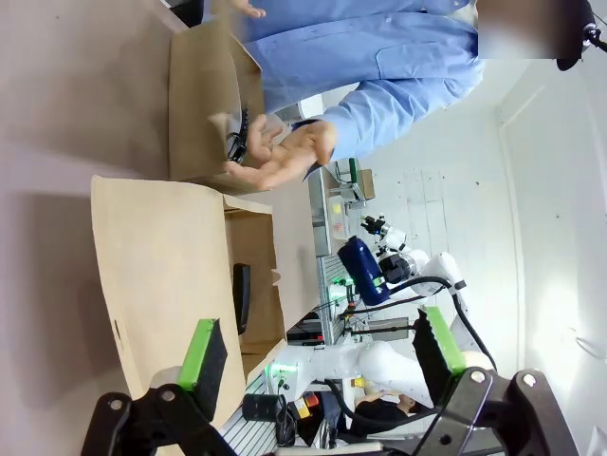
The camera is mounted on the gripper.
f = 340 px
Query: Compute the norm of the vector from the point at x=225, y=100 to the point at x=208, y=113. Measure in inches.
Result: Approx. 1.2 in
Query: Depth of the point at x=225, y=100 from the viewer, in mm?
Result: Approx. 424 mm
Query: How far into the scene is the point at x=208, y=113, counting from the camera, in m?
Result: Approx. 0.417 m
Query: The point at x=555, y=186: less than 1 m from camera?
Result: No
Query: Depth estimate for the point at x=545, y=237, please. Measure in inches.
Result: Approx. 98.2 in
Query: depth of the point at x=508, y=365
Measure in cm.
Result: Approx. 299.2 cm
